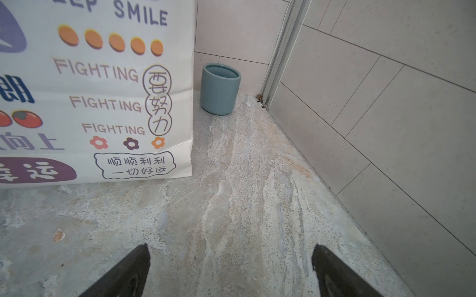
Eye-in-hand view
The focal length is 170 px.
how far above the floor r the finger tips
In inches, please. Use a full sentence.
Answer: To bring its tips level with the floor, the hand must descend 3.3 in.
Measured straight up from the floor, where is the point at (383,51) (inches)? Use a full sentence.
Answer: Measured up from the floor, the point at (383,51) is at 6.9 in.
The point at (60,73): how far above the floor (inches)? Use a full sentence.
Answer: Relative to the floor, the height of the point at (60,73) is 4.7 in.
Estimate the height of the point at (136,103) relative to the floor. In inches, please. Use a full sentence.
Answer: Measured up from the floor, the point at (136,103) is at 4.1 in.
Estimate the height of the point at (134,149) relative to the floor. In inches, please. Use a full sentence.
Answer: Relative to the floor, the height of the point at (134,149) is 2.2 in.
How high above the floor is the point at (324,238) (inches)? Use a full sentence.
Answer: The point at (324,238) is 0.0 in above the floor.
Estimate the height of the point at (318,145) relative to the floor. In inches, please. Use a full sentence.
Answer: Measured up from the floor, the point at (318,145) is at 0.0 in.
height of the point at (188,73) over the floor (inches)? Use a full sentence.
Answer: The point at (188,73) is 5.1 in above the floor.
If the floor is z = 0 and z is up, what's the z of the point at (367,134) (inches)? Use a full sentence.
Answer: Relative to the floor, the height of the point at (367,134) is 2.9 in.
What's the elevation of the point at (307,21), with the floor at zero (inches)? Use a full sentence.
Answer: Measured up from the floor, the point at (307,21) is at 7.0 in.
